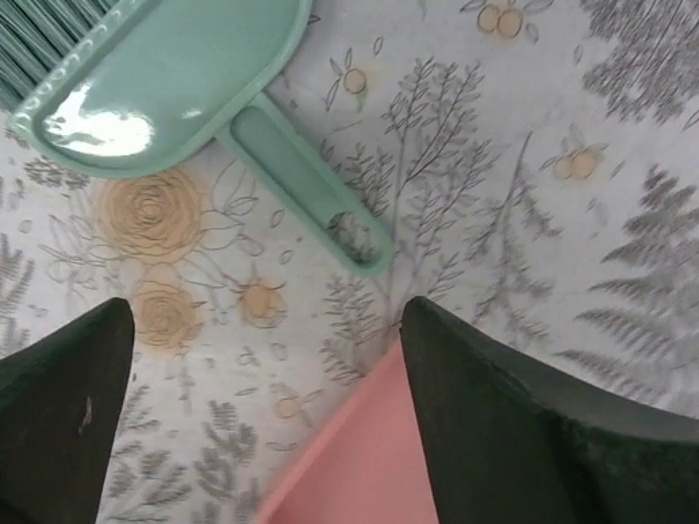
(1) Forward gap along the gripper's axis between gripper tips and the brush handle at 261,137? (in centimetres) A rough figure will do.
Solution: 8 cm along the approach axis.
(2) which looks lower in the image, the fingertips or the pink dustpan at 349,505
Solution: In the image, the pink dustpan at 349,505 appears lower than the fingertips.
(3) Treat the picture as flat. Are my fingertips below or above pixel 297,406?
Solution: The fingertips appear above pixel 297,406 in the picture.
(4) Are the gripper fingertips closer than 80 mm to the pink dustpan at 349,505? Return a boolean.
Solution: False
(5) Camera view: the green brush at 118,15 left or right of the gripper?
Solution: I'm going with left.
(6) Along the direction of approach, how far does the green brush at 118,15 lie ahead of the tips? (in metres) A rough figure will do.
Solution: 0.11 m ahead.
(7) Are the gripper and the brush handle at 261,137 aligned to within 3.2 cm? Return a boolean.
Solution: True
